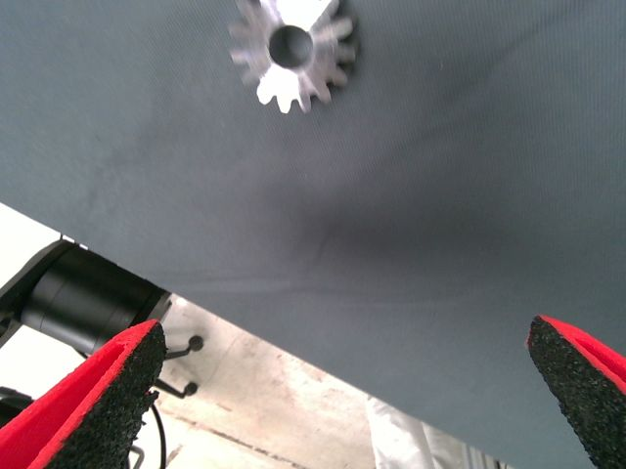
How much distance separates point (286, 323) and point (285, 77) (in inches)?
5.94

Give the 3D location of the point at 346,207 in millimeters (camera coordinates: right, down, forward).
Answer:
(15, -16, 182)

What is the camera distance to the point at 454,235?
7.19 inches

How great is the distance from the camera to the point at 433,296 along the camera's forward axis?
20.8cm

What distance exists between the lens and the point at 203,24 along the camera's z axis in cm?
14.2

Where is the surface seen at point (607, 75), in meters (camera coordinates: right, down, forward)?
(0.106, -0.060, 0.135)

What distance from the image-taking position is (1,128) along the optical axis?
184mm

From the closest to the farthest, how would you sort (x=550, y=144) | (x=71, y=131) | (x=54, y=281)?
(x=550, y=144), (x=71, y=131), (x=54, y=281)

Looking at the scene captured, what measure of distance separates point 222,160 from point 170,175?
3.0 cm

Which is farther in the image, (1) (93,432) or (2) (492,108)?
(2) (492,108)

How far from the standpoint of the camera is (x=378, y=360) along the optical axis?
0.249 m

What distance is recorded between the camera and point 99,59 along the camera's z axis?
0.156 metres

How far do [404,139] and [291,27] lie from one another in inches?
2.43

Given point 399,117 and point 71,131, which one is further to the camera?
point 71,131

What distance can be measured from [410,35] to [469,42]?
0.021 meters

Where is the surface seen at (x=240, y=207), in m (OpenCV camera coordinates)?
(-0.038, -0.017, 0.191)

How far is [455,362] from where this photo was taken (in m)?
0.238

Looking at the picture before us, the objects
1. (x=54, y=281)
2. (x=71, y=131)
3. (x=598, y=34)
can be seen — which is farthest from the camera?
(x=54, y=281)

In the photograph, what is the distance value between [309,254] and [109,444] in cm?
14.1

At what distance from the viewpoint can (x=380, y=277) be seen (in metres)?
0.205

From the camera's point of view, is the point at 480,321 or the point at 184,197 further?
the point at 480,321

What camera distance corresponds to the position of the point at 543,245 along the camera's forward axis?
0.587 ft

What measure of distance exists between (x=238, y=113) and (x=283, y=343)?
6.12 inches
